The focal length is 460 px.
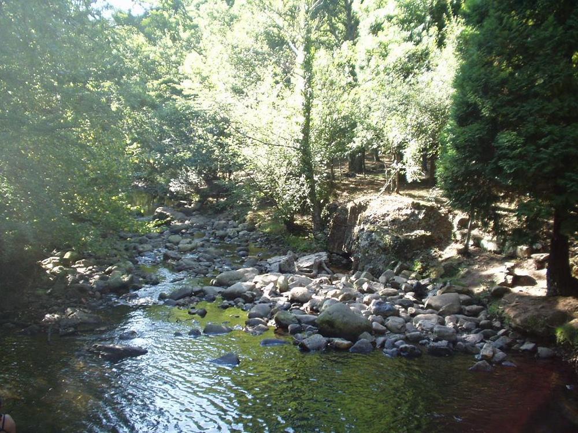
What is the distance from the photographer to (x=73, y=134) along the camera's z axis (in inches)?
407

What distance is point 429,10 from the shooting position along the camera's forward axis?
2302 cm

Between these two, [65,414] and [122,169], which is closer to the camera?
[65,414]

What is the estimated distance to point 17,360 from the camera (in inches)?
336

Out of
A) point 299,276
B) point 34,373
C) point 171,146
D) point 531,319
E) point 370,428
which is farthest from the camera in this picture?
point 171,146

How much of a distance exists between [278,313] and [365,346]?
7.95 feet

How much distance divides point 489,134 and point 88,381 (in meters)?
9.14

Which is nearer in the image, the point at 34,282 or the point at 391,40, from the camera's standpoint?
the point at 34,282

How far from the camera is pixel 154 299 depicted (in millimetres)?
13148

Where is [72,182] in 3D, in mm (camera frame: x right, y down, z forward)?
(-4899, -765, 10492)

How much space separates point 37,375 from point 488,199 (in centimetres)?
973

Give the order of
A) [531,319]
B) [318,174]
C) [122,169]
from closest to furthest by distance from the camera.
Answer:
[531,319] → [122,169] → [318,174]

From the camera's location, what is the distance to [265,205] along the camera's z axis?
25125 mm

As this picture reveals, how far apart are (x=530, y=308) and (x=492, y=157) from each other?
133 inches

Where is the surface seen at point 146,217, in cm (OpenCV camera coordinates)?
(-829, 8, 2698)

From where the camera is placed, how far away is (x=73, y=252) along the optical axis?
1476 centimetres

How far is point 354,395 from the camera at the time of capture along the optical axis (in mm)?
7559

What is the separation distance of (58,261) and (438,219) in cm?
1195

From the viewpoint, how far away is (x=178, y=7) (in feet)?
149

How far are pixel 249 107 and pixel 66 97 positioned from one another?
39.3 ft

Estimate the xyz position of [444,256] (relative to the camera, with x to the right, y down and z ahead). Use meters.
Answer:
(4.88, 1.24, 14.52)

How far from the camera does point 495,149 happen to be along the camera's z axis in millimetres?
9812

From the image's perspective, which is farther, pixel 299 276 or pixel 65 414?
pixel 299 276
